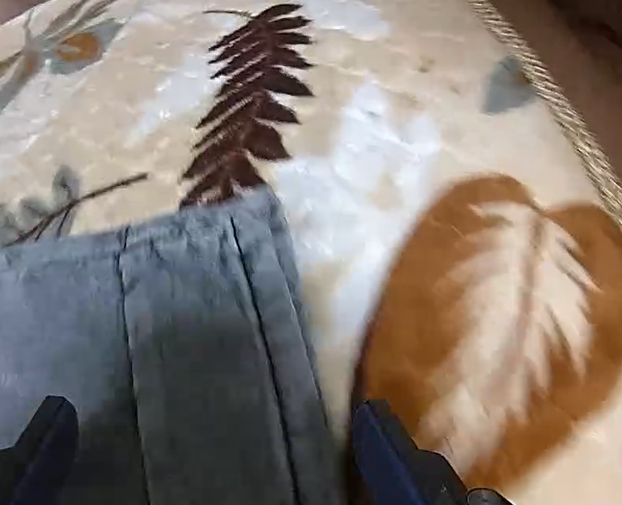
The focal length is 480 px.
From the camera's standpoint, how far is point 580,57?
0.774 ft

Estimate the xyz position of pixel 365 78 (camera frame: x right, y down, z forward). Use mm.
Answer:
(30, -87, 232)

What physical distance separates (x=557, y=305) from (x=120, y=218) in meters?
0.19

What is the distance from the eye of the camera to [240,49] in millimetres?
253

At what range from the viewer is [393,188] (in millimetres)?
199

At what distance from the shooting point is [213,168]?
0.707ft

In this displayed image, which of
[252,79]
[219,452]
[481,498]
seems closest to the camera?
[481,498]

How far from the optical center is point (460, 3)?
0.26 metres

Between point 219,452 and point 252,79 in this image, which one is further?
point 252,79

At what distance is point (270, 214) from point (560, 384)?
0.13 meters

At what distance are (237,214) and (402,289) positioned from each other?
72 mm

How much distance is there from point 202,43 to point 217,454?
225 millimetres

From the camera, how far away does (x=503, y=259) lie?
0.567 feet

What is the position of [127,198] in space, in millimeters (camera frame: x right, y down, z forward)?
(-85, -26, 213)

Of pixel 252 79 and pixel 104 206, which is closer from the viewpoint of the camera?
pixel 104 206

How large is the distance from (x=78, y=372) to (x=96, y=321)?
22mm

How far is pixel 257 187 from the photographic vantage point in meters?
0.21

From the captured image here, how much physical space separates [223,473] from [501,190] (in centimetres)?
15.2

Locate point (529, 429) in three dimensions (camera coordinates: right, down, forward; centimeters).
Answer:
(7.6, 5.6, 14.2)

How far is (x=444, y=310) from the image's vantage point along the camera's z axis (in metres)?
0.17

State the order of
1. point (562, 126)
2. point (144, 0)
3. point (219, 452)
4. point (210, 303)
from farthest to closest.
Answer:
point (144, 0)
point (562, 126)
point (210, 303)
point (219, 452)

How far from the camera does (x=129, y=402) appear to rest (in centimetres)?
15.4

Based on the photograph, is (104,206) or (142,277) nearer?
(142,277)
